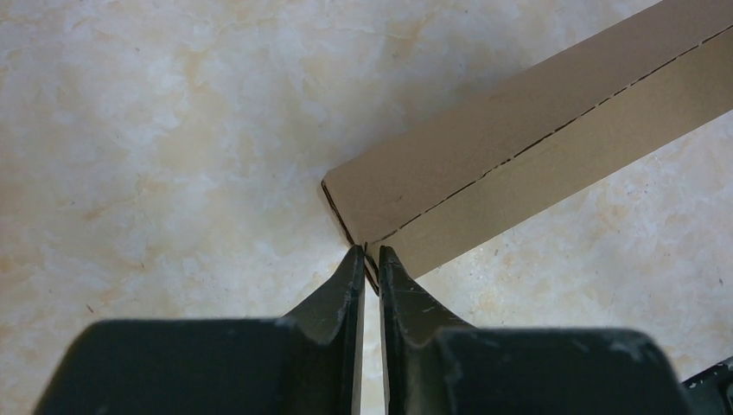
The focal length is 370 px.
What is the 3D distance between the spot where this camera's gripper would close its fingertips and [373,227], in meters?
0.019

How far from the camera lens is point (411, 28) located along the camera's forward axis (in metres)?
0.363

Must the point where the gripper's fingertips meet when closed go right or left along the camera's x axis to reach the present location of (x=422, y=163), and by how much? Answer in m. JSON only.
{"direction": "right", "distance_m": 0.024}

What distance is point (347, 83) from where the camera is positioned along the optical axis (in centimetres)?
35.3

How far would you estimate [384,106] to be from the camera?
1.178ft

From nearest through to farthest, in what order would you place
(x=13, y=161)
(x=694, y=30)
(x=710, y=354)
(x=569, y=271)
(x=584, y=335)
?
(x=584, y=335) < (x=694, y=30) < (x=13, y=161) < (x=569, y=271) < (x=710, y=354)

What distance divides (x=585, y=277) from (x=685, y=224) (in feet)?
0.447

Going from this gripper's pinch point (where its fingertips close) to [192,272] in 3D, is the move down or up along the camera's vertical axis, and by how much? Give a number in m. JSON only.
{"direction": "down", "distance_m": 0.039}

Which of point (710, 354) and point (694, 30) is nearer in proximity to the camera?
point (694, 30)

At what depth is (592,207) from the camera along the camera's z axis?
0.395 meters

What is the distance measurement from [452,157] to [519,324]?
272 millimetres

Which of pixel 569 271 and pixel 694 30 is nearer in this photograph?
pixel 694 30

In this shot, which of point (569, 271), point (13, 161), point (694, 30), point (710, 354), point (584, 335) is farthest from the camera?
point (710, 354)

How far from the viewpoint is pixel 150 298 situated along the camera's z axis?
32.7cm

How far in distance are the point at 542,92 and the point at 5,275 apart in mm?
428

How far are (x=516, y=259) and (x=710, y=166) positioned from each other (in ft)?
0.846

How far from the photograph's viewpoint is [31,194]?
311mm

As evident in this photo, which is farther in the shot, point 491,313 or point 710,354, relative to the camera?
point 710,354

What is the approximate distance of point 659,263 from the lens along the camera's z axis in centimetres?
40.8

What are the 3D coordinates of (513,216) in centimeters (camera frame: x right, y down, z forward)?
(7.2, 0.5, 19.0)

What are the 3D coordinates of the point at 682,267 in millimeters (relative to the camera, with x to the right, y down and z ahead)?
(346, 67, 413)

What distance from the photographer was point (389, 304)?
3.47 inches

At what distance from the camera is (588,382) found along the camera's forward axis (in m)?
0.030

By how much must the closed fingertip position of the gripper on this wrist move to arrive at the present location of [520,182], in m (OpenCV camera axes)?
(0.073, -0.031, 0.035)

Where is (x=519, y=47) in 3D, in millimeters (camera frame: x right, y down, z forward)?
(151, -165, 381)

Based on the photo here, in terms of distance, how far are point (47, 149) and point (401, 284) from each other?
0.361 metres

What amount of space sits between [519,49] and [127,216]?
1.333 feet
